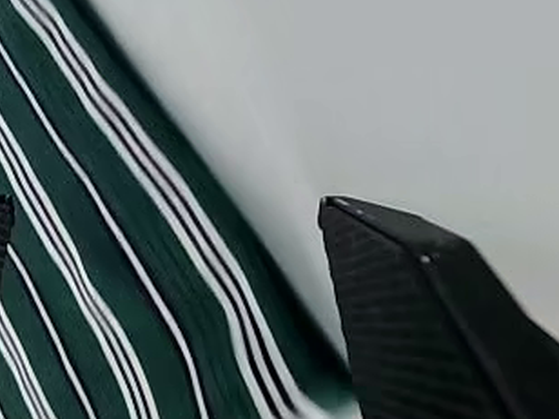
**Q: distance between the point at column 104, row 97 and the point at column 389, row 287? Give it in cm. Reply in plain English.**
Somewhere around 9.9 cm.

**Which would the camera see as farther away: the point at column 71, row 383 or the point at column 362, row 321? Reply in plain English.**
The point at column 71, row 383 is the farther one.

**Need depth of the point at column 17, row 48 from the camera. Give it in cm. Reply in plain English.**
The depth is 15.6 cm.

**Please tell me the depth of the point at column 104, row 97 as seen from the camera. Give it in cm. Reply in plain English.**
It's 14.3 cm away.

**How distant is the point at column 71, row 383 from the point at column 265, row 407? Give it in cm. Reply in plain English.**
Around 6.6 cm.

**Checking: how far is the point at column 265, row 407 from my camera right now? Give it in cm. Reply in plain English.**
The camera is 11.9 cm from the point at column 265, row 407.

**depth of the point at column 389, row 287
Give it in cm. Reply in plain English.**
Roughly 7.7 cm from the viewpoint.

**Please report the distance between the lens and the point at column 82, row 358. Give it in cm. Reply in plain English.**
Its depth is about 14.9 cm.

